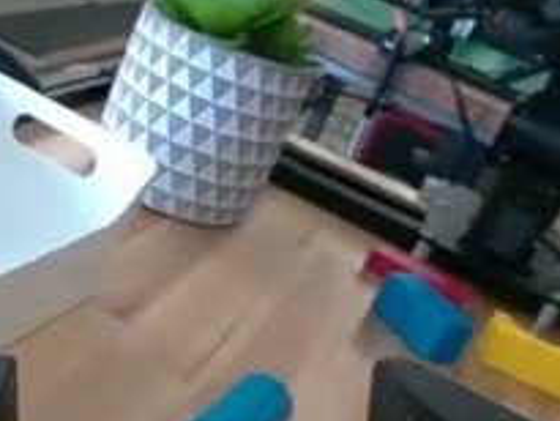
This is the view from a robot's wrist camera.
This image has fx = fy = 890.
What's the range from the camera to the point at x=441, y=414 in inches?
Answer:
It's 3.6 inches away.
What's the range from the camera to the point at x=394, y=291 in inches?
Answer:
It's 24.1 inches away.
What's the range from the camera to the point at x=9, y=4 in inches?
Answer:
It's 173.2 inches away.
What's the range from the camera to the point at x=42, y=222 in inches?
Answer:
It's 19.6 inches away.
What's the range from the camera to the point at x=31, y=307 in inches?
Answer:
It's 15.7 inches away.
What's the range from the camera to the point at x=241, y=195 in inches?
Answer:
It's 25.3 inches away.
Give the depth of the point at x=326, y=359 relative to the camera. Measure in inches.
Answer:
Roughly 20.9 inches.
